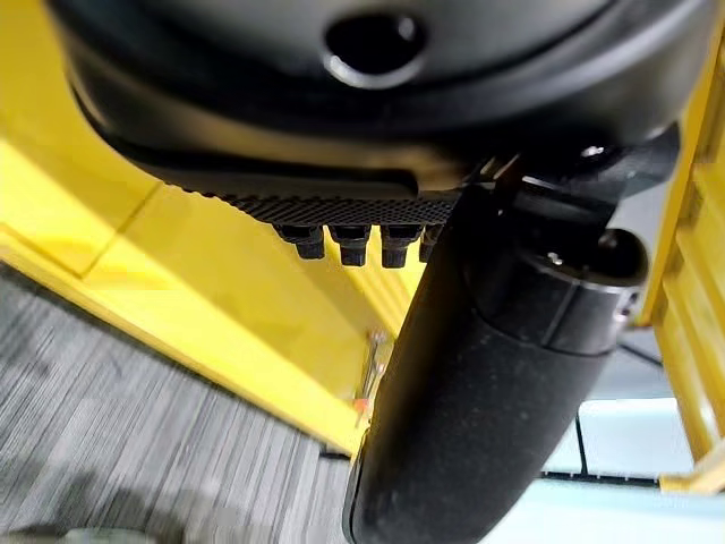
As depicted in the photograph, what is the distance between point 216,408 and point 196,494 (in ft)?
0.499

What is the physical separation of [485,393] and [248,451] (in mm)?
838

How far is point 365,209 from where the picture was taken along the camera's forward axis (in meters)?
0.080

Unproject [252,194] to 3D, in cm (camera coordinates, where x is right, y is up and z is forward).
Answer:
(-2.6, 1.9, 7.0)

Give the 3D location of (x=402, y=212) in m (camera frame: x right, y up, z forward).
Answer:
(0.006, 0.018, 0.082)

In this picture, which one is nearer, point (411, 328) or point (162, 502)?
point (411, 328)

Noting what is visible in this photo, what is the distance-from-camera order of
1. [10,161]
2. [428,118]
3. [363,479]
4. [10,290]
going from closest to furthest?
[428,118] → [363,479] → [10,161] → [10,290]

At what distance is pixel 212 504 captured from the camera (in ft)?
2.188

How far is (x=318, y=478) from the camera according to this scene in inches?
37.56

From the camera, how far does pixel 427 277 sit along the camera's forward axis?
2.50 inches

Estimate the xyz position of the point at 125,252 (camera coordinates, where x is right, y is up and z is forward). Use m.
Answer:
(-0.313, 0.042, 0.425)

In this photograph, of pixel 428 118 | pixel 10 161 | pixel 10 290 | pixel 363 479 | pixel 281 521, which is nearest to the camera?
pixel 428 118

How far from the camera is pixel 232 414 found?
28.93 inches

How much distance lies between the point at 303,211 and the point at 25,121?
467 mm

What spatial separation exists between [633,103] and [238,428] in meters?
0.843

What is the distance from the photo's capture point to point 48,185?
363 millimetres

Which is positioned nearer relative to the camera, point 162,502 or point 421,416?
point 421,416

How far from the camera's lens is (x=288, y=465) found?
33.75 inches

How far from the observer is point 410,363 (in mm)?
64

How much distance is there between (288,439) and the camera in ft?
2.848

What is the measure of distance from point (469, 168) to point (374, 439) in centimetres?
5.6

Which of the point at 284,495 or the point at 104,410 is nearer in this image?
the point at 104,410

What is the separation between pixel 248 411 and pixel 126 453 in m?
0.250
